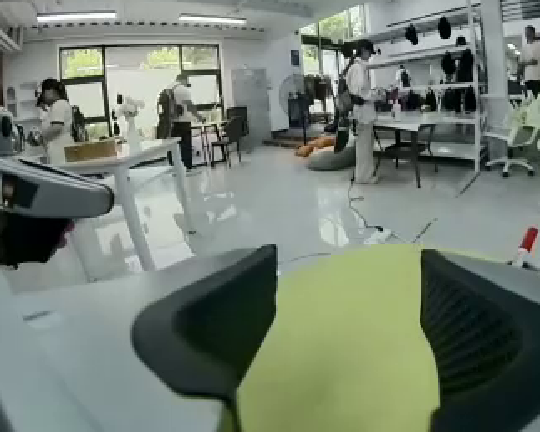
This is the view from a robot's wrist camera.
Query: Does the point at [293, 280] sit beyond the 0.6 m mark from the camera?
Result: No.
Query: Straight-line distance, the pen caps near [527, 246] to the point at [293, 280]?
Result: 0.37 m.
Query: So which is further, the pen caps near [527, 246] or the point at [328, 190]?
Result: The point at [328, 190].
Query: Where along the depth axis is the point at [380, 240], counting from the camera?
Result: 1.54 m.
